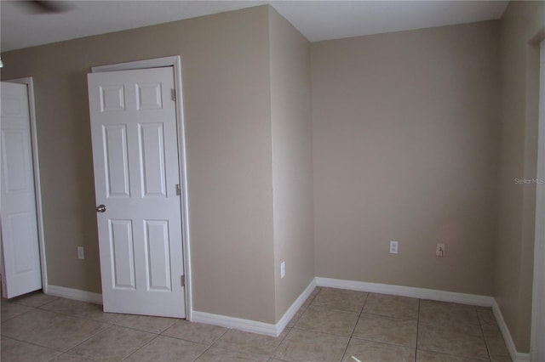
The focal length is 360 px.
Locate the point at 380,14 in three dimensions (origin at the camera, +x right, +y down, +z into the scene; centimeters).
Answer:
(81, -126, 271)

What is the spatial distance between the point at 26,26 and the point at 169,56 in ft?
3.79

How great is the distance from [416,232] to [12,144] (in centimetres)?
379

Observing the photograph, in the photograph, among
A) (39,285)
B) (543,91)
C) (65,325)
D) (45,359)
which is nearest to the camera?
(543,91)

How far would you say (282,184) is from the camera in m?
2.76

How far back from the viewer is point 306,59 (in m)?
3.31

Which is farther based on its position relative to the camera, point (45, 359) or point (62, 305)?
point (62, 305)

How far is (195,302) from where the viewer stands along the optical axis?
289 cm

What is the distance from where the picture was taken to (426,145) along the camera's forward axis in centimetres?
312

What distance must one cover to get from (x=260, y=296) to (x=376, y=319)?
96 centimetres

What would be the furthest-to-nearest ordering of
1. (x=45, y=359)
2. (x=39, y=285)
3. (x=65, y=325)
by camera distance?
(x=39, y=285) → (x=65, y=325) → (x=45, y=359)

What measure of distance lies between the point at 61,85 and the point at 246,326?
2687 mm

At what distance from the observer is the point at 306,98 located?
3.33m

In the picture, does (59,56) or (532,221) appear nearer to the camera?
(532,221)

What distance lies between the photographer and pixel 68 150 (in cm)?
333

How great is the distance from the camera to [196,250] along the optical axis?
2.85m

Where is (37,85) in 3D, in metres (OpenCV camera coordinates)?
(-2.21, -0.90, 3.41)

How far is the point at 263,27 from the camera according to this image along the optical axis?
2.52m

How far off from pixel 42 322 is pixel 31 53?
2.44m

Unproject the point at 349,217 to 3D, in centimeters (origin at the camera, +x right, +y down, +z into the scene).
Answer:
(73, 35, 343)

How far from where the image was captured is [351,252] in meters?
3.45

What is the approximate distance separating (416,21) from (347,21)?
0.57 metres

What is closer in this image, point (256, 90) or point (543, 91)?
point (543, 91)
